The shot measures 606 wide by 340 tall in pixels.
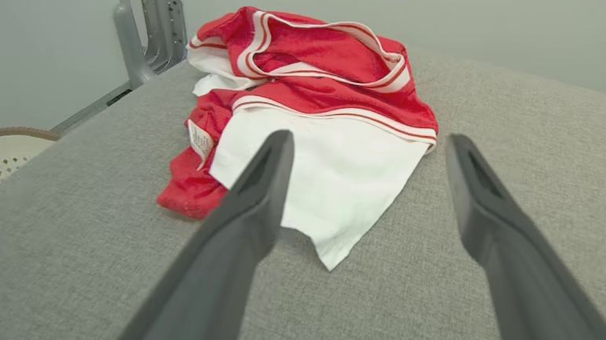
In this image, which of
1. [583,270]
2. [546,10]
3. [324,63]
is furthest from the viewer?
[546,10]

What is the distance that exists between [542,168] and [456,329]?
15.7 centimetres

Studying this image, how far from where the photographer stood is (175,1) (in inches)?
29.54

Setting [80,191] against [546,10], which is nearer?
[80,191]

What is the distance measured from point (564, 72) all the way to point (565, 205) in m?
0.529

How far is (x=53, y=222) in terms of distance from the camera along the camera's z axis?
23.5cm

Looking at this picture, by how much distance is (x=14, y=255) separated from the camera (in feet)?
0.722

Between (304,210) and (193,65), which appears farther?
(193,65)

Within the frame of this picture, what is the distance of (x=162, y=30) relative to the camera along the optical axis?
0.794 metres

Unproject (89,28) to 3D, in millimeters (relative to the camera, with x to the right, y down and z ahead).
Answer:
(-365, -243, 671)

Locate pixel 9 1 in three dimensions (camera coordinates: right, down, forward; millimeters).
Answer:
(-405, -232, 539)

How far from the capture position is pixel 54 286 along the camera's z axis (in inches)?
8.22

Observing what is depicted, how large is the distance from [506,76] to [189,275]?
43.1cm

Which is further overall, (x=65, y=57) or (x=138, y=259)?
(x=65, y=57)

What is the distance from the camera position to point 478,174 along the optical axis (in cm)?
8.8

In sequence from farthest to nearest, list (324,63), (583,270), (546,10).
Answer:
(546,10)
(324,63)
(583,270)

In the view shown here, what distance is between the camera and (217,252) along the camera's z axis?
7.7 centimetres

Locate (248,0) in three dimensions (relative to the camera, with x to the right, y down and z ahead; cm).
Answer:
(-10.3, -31.5, 69.6)

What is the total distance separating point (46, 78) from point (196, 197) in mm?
560

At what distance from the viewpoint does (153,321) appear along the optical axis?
0.066 metres

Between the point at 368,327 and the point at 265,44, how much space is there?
0.777ft

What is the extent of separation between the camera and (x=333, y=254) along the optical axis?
0.216 metres

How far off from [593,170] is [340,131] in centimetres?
21.0
